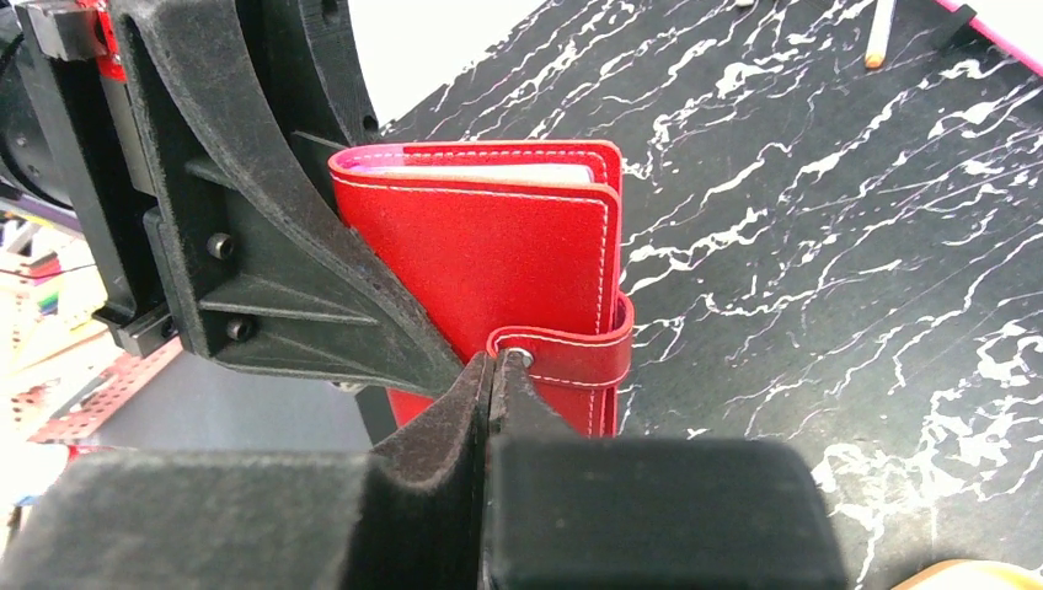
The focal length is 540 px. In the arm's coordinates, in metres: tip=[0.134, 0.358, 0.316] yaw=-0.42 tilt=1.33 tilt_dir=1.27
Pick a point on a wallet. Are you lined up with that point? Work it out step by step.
Wallet: pixel (487, 218)
Going straight down, the gripper lands at: (676, 475)
Offset right in the image ≈ 0.016 m (measured parallel to the ground, though from here the point appears left of the landing spot)
Offset up in the image ≈ 0.023 m
Image right, in the arm's axes = (cos(yaw), sin(yaw)) = (cos(-0.42), sin(-0.42)) = (0.913, -0.408)
Image up, in the arm's axes = (-sin(yaw), cos(yaw)) = (0.408, 0.913)
Move = offset right · image right + offset up · image up = 0.016 · (0.913, -0.408) + 0.023 · (0.408, 0.913) = (0.024, 0.014) m
Goal = tip + move = (0.134, 0.358) + (0.024, 0.014) = (0.158, 0.372) m
Length of the move = √(0.024² + 0.014²) = 0.028 m
Lined up (within 0.02 m)? 0.028 ≥ 0.02, so no
